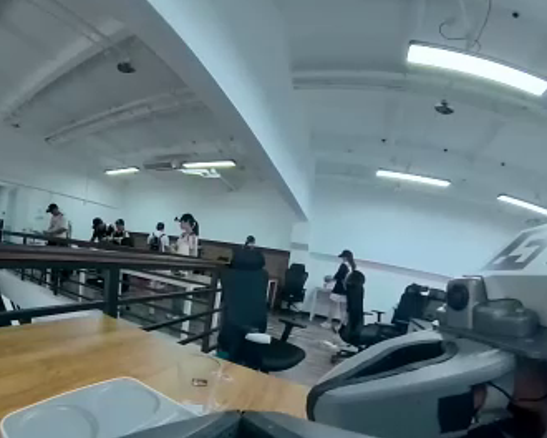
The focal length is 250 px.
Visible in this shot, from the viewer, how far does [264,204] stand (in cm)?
601.6

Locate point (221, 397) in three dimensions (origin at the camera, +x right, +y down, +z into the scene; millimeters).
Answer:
(-101, 363, 418)

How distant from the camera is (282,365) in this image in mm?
1496

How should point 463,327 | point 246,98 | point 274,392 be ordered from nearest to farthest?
point 463,327, point 274,392, point 246,98

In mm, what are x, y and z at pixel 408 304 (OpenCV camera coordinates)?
(2160, 1217, 3619)

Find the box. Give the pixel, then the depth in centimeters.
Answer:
(95, 417), 17.5 centimeters

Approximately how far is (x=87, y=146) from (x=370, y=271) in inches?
285.68

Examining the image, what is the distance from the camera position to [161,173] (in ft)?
20.774

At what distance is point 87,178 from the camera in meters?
5.378

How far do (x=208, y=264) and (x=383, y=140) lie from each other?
427.1 cm

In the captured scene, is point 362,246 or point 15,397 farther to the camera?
point 362,246

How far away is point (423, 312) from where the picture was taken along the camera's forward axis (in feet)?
11.523

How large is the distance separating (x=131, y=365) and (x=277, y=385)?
1.222 ft

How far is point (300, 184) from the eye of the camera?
466.7 cm

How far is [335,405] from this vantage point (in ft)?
0.305

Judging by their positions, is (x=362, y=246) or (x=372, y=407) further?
(x=362, y=246)

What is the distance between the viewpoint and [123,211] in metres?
5.859

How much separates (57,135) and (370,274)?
7574 mm
